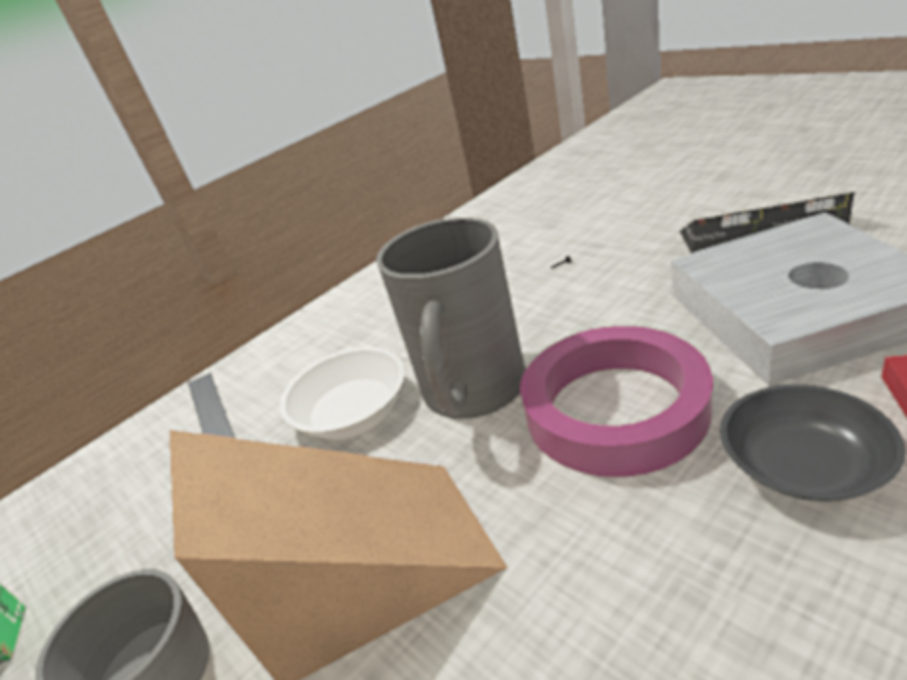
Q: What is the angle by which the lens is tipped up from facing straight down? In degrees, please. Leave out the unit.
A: 57
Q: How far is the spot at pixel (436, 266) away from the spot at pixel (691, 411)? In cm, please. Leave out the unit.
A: 17.9
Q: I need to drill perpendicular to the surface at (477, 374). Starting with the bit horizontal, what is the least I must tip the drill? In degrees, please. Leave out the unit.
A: 0
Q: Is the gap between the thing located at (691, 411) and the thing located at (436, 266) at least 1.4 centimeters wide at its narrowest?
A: nope
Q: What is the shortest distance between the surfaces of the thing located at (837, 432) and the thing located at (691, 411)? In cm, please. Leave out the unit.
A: 0.9
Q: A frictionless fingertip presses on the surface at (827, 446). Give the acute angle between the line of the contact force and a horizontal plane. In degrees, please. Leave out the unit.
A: 89
